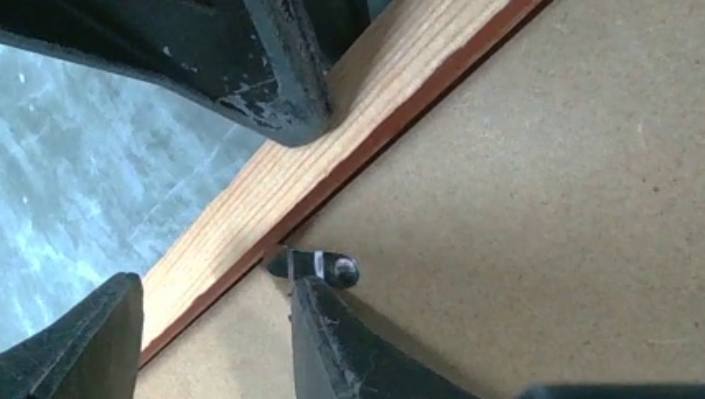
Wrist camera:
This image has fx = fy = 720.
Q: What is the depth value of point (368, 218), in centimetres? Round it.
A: 14
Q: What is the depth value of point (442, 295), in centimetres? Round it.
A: 13
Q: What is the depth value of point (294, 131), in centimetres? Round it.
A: 13
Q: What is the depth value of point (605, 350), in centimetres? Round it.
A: 12
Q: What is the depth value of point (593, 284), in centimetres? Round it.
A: 12
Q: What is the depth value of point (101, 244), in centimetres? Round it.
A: 22
